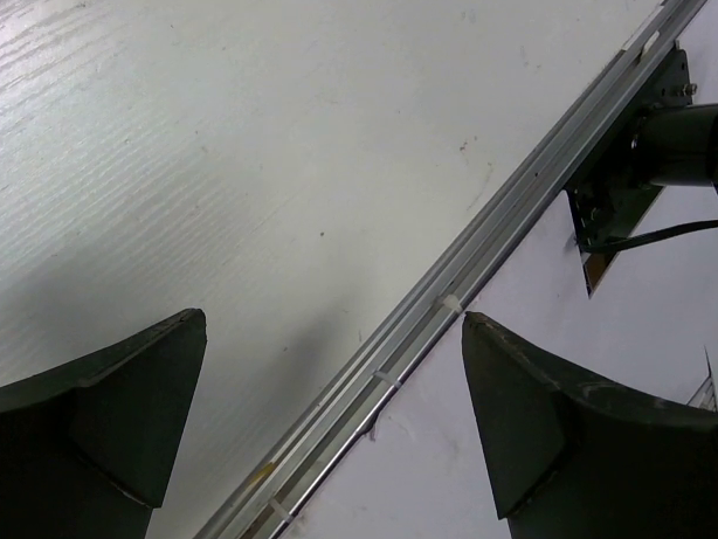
what depth is the point at x=557, y=317 at
~14.8 in
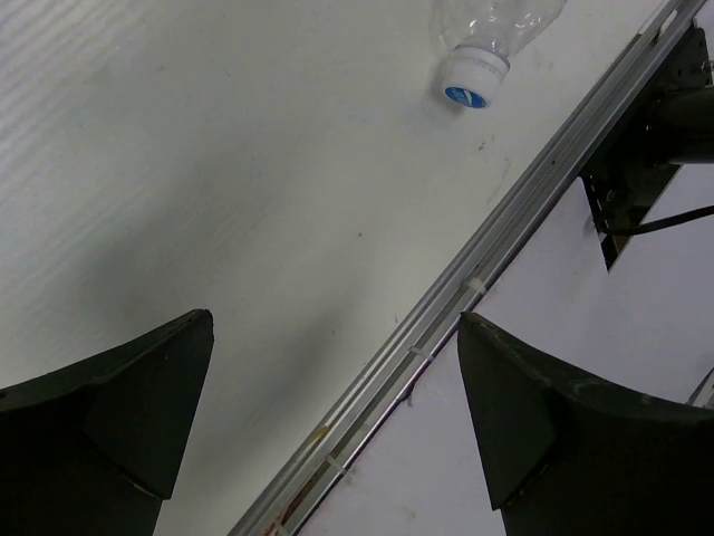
what depth is the point at x=414, y=193 at
~10.7 in
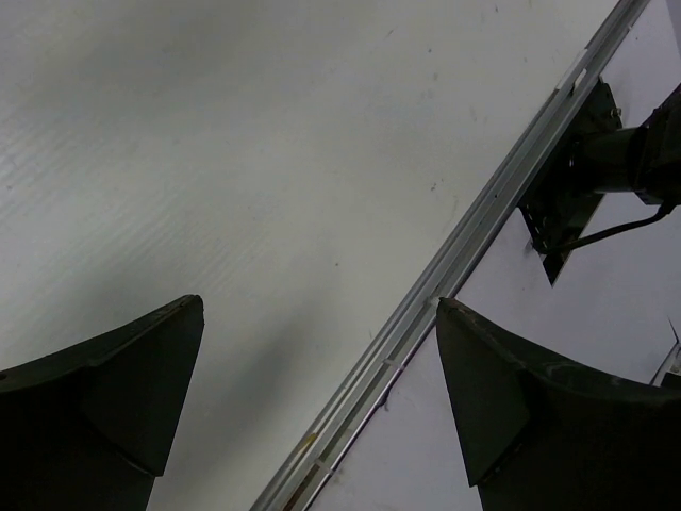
what depth is the point at x=43, y=267 at
~7.9 in
